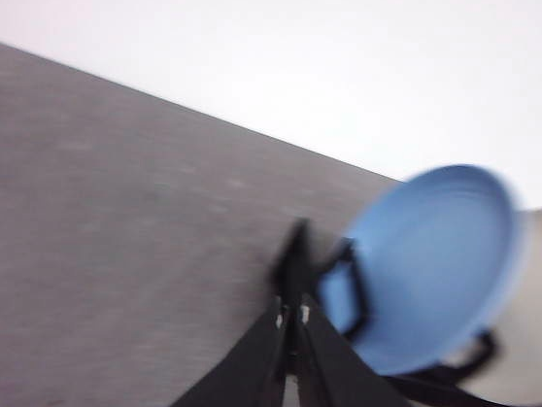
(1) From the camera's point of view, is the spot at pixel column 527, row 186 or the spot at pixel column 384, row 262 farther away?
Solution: the spot at pixel column 527, row 186
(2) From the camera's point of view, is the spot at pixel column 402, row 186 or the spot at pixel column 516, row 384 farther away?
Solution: the spot at pixel column 402, row 186
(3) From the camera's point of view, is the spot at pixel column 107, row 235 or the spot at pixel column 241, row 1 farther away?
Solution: the spot at pixel column 241, row 1
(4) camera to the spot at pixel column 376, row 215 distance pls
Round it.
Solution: about 47 centimetres
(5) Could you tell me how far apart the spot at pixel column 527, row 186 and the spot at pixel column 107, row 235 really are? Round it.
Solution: about 78 centimetres
